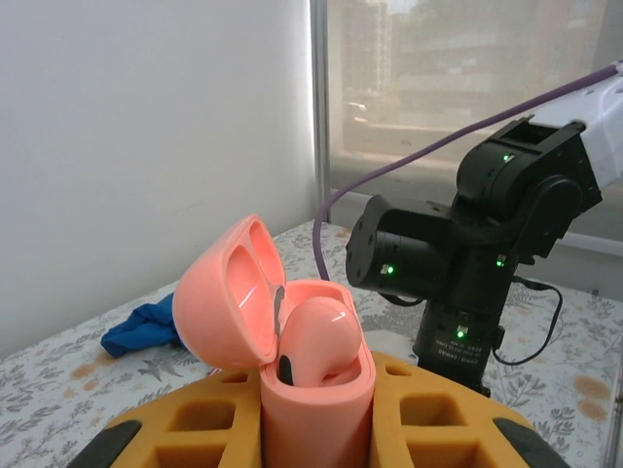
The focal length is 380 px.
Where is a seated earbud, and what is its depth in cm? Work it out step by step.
Location: (321, 336)
Edges: (280, 341), (361, 341)
Apparent size = 361 - 280 = 81 px
Real size: about 1.5 cm
Depth = focal length * real size / apparent size = 380 * 1.5 / 81 = 7.0 cm
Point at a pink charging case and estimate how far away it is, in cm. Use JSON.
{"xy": [327, 418], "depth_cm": 6.3}
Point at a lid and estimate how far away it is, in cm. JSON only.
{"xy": [228, 296], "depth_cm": 6.2}
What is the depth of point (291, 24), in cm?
90.0
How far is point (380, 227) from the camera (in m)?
0.258
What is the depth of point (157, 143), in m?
0.725
